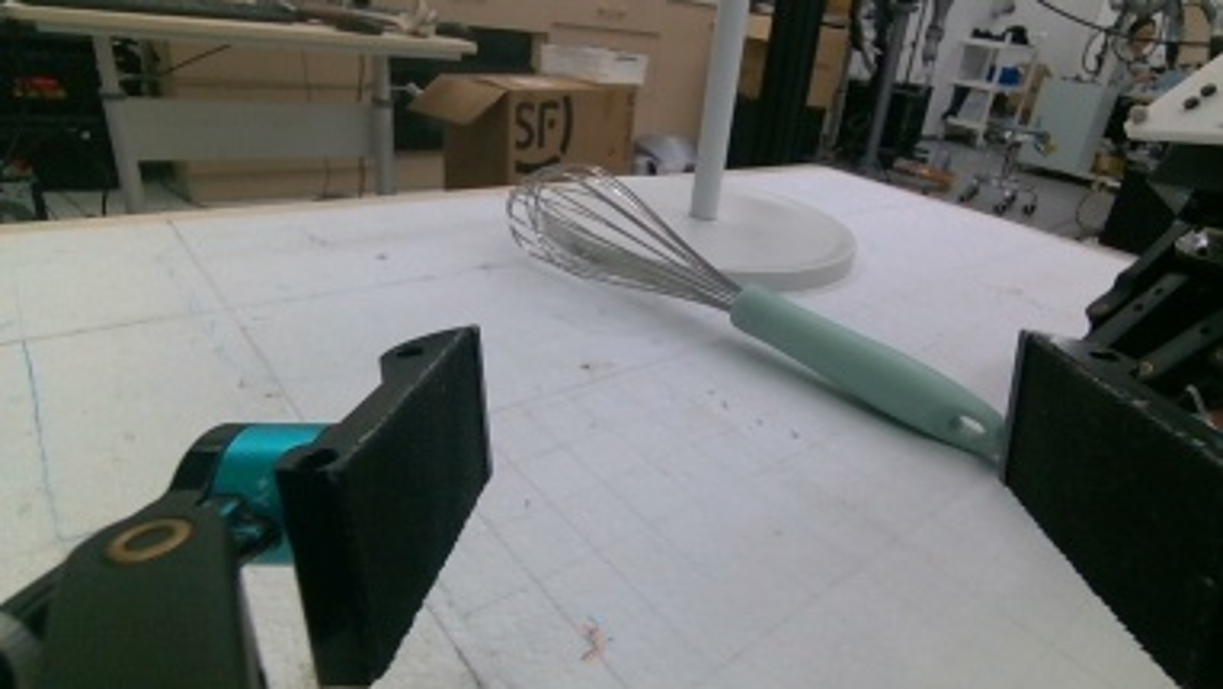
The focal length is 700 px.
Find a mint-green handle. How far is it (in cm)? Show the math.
Pixel: (878, 373)
Endpoints: (858, 395), (884, 347)
Size in the image = √((884 - 858)² + (395 - 347)²) = 55 px
Actual size ≈ 2.2 cm
Distance from the camera = focal length · actual size / size in the image = 700 · 2.2 / 55 = 28.0 cm
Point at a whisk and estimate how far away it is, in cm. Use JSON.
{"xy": [587, 229], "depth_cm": 40.0}
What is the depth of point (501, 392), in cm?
26.4
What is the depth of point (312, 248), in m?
0.370
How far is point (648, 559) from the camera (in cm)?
19.6
